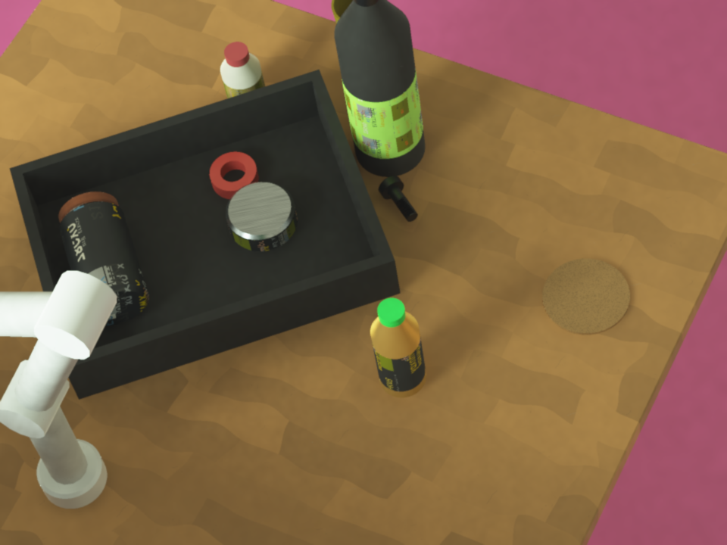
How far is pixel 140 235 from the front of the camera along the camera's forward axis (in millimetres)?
2375

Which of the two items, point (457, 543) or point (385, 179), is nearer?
point (457, 543)

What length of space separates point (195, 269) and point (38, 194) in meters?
0.227

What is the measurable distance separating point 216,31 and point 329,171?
0.281 meters

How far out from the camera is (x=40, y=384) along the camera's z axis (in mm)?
1934

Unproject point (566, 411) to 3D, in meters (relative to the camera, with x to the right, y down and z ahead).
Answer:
(0.231, 0.158, 2.193)

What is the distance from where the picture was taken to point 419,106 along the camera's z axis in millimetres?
2322

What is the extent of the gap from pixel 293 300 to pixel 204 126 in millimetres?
288

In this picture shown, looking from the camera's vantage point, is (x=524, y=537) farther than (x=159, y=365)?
No

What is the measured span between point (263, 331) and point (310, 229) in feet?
0.517

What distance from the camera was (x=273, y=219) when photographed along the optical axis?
2.325m

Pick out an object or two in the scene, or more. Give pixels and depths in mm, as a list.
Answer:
- can [261, 216]: 2329 mm
- bottle [397, 350]: 2130 mm

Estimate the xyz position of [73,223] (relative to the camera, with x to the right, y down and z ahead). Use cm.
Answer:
(-34.7, -5.8, 230.3)

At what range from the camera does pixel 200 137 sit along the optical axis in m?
2.405

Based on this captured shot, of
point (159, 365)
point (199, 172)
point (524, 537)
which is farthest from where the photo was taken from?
point (199, 172)

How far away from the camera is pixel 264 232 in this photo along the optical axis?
2.316 metres

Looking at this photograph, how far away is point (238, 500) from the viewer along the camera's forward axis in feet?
7.138

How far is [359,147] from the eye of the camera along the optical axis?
2360mm
